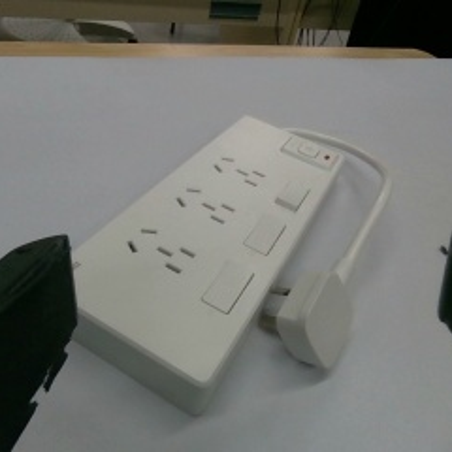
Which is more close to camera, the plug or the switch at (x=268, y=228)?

The plug sits closer.

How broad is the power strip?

Close to 8.3 cm.

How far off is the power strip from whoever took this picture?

The depth is 19.4 cm.

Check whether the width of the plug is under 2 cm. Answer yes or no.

no

